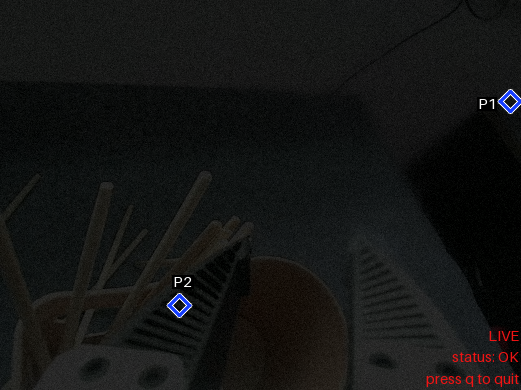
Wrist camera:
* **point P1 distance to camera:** 1.037 m
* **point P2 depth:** 0.097 m
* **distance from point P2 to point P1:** 1.223 m
